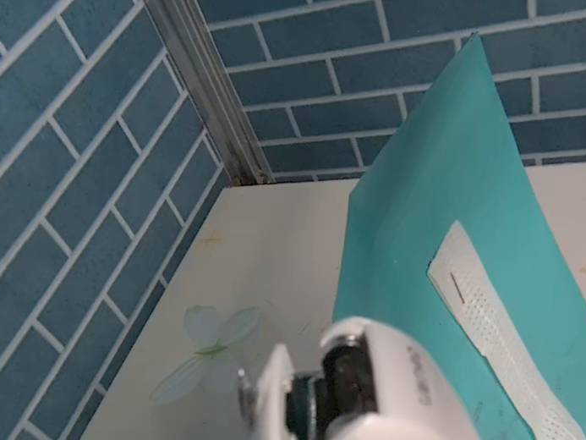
(1) What depth would a depth sensor at the camera report for the flat teal paper gift bag at pixel (431, 201)? Answer in centimeters.
Solution: 18.3cm
(2) For the log: distance between the spot at (29, 327) and the spot at (583, 167)? Answer in centimeters.
Solution: 47.2cm
(3) Estimate the distance from the camera to the spot at (442, 226). Answer in centimeters.
Solution: 18.6cm
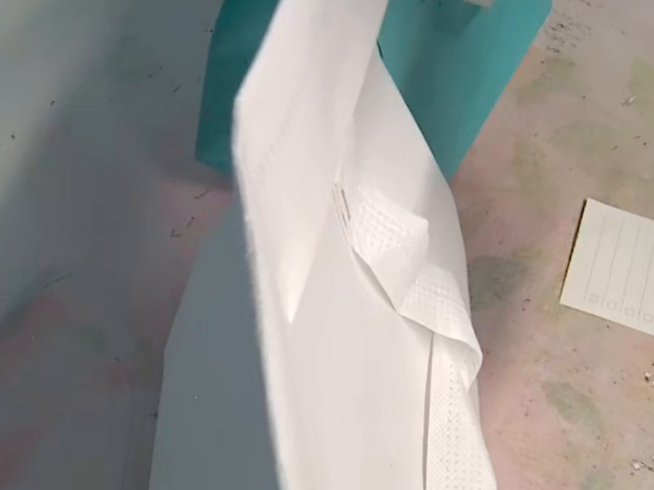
(4) What depth would a depth sensor at the camera report for the spot at (140, 348)? Answer in centimeters.
Solution: 37.3cm
(5) For the log: distance between the spot at (562, 339) and the spot at (502, 217)? Answer in centimeters.
Solution: 7.7cm
(6) Estimate the distance from the camera to the spot at (595, 414). Answer in centimeters.
Solution: 33.8cm
